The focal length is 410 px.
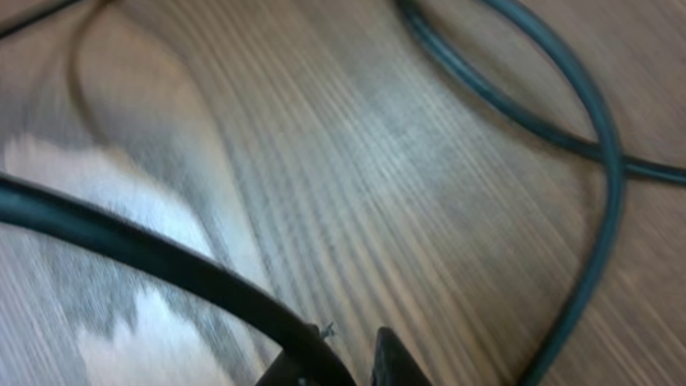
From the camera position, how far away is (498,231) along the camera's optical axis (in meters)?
0.150

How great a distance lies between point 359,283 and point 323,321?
0.066 ft

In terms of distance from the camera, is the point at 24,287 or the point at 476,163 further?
the point at 24,287

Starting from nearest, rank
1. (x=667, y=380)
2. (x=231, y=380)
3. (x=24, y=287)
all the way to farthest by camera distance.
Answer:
(x=667, y=380)
(x=231, y=380)
(x=24, y=287)

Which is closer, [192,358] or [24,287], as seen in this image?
[192,358]

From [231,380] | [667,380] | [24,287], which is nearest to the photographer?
[667,380]

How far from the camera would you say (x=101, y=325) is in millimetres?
177

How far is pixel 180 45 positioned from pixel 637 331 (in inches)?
8.45

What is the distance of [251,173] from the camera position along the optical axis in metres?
0.173

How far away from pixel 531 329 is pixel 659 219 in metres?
0.059

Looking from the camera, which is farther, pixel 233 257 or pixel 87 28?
pixel 87 28

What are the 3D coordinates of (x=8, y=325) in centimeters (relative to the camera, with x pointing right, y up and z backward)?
(-15.1, -6.0, -18.6)

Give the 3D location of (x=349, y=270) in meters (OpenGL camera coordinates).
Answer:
(0.003, -0.030, -0.159)

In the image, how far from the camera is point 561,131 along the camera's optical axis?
151 millimetres

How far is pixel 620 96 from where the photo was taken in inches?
5.84

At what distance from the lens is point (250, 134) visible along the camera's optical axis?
0.576 ft

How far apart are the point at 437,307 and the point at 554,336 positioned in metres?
0.041

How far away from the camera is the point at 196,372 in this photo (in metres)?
0.166

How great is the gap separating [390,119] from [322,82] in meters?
0.033

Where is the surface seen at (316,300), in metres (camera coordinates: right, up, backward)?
(-0.010, -0.042, -0.160)

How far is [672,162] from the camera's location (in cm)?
14.2

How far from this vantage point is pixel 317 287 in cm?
16.1

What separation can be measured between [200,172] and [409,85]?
0.094 metres
